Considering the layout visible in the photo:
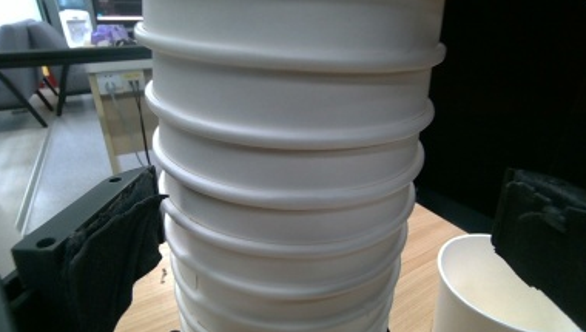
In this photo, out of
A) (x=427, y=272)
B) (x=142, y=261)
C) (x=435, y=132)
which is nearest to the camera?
(x=142, y=261)

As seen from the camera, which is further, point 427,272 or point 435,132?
point 435,132

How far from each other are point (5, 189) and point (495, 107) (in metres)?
2.355

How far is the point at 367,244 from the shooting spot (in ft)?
0.242

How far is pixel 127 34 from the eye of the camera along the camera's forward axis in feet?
5.061

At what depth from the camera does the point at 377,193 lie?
0.069m

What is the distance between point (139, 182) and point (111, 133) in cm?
148.0

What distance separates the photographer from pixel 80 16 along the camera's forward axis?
3458 mm

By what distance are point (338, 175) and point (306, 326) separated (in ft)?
0.129

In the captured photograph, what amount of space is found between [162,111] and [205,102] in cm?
1.3

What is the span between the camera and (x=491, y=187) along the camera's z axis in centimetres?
111.4

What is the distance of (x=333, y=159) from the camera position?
6.4 cm

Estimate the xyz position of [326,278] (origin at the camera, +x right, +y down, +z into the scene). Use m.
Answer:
(0.007, 0.025, 0.075)

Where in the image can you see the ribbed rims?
[287, 179]

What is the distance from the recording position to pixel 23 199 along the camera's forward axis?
1709 mm

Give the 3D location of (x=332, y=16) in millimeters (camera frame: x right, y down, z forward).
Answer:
(6, -24, 53)

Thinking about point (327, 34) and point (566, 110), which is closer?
point (327, 34)

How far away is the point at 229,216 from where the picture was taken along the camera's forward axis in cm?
7.0
